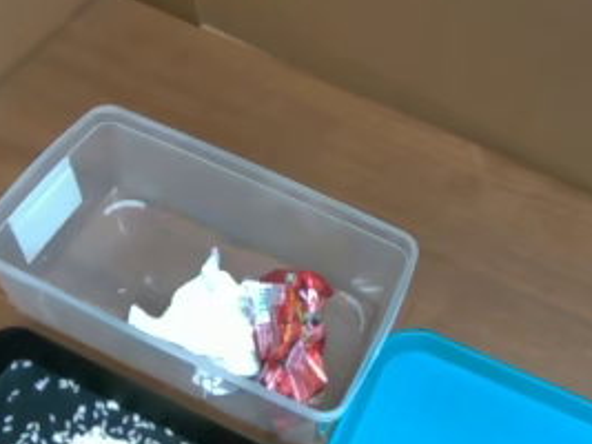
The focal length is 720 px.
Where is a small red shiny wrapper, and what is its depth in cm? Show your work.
Position in the image: (291, 331)
Edges: (256, 332), (324, 337)
Size in the image = sqrt((324 - 256)**2 + (337 - 332)**2) = 68 px
Physical size ~ 5.8 cm
Depth = focal length * physical size / size in the image = 720 * 5.8 / 68 = 61.4 cm
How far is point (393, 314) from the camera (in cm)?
57.0
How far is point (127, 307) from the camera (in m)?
0.640
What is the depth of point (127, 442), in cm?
57.4
